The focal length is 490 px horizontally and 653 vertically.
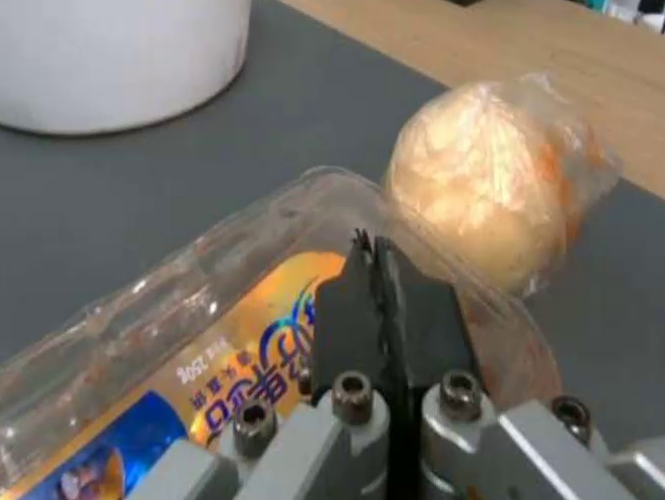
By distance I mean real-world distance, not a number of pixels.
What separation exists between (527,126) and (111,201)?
7.97 inches

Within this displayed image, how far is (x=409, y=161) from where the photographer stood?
206 millimetres

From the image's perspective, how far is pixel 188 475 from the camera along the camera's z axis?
0.239 ft

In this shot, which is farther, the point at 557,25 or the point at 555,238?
the point at 557,25

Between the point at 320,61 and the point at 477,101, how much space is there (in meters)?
0.197

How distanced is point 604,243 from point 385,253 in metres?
0.164

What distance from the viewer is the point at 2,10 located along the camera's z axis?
22.9cm

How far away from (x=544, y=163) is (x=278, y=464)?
0.161 meters

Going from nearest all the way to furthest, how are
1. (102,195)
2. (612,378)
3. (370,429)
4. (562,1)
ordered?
(370,429)
(612,378)
(102,195)
(562,1)

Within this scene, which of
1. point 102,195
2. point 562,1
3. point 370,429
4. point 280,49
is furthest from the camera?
point 562,1

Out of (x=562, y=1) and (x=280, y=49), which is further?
(x=562, y=1)

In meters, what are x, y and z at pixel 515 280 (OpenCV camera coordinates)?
(0.074, 0.009, 0.198)

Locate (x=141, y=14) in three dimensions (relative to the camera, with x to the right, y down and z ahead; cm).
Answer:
(-9.7, -9.0, 25.0)

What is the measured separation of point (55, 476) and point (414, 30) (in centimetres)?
38.8

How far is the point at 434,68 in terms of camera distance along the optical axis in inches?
15.07

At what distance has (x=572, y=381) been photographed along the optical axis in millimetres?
195

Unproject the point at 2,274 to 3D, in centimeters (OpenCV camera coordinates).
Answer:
(-14.9, 0.8, 22.0)

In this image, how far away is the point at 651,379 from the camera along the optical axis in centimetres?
19.7

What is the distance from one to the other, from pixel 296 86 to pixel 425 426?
283 mm

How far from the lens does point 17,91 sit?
0.257 m

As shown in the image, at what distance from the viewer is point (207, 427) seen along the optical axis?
13.0 cm

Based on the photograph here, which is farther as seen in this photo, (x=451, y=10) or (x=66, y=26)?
(x=451, y=10)

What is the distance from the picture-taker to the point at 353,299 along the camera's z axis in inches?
4.75
